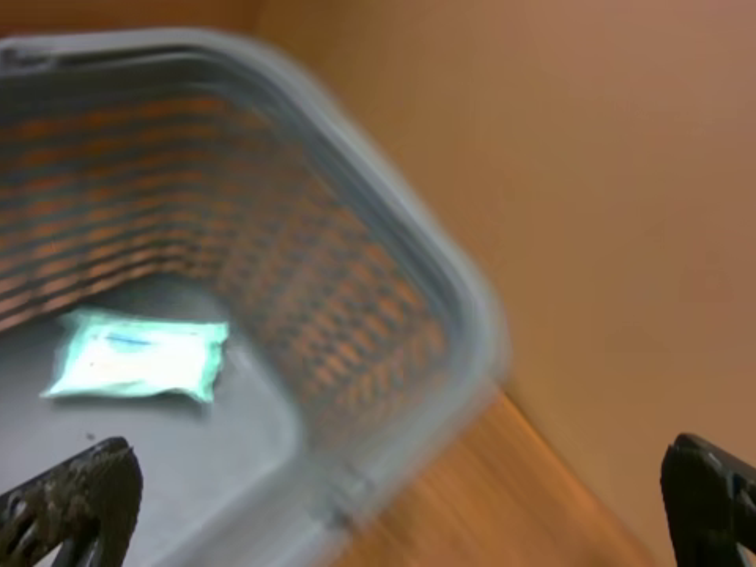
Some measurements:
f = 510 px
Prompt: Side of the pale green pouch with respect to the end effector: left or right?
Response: Left

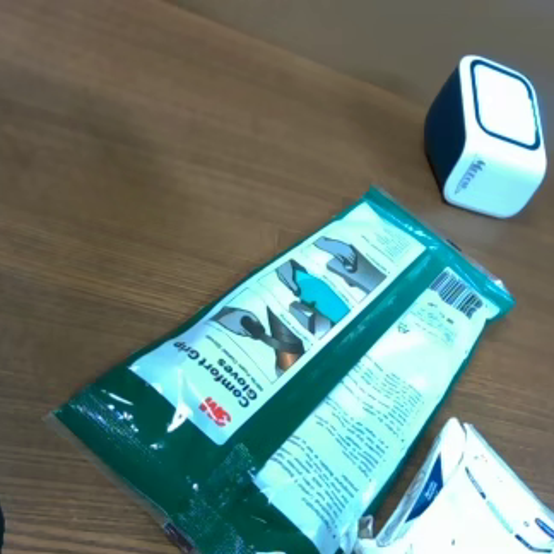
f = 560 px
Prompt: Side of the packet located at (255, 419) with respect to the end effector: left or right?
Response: Left

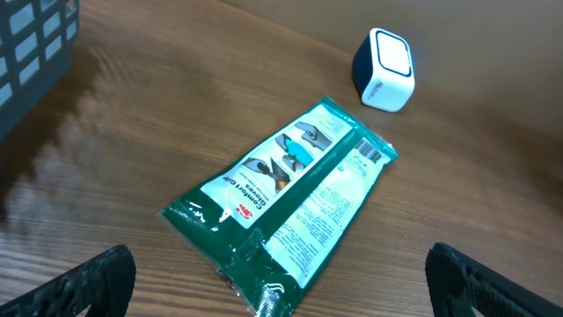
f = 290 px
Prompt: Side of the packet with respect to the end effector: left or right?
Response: Left

